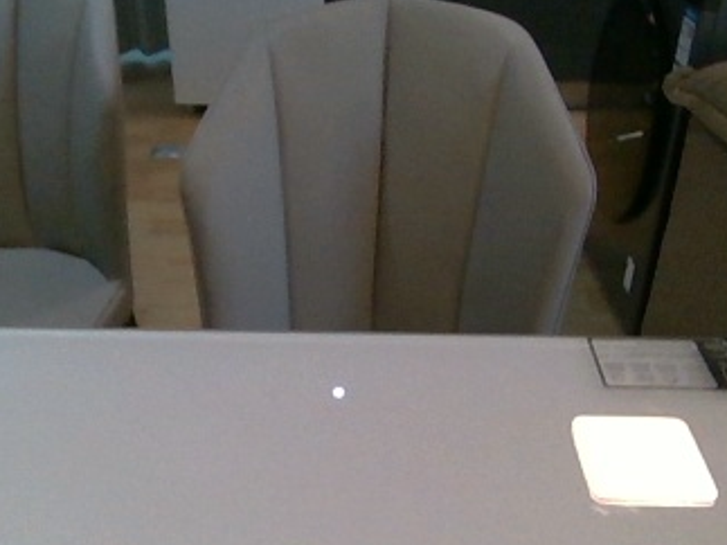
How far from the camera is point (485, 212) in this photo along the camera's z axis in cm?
106.9

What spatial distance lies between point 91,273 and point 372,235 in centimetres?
57.1

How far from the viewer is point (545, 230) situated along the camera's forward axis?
1.04 m

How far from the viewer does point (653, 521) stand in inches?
24.22

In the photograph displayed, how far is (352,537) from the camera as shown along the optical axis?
586mm

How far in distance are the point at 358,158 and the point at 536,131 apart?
0.661 ft

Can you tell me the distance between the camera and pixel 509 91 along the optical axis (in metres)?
1.04

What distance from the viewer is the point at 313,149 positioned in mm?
1058

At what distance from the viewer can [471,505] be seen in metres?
0.62

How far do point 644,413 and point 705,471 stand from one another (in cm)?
7.5

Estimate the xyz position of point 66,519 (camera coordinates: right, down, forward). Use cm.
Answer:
(-20.4, 16.9, 58.8)

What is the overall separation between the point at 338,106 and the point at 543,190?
0.25m

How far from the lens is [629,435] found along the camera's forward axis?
0.70 meters

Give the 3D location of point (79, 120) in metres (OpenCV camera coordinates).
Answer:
(-0.418, -0.223, 1.315)

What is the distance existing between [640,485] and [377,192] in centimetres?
53.9

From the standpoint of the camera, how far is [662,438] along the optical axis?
0.70m

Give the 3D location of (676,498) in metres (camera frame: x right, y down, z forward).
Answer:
(0.220, 0.160, 0.638)
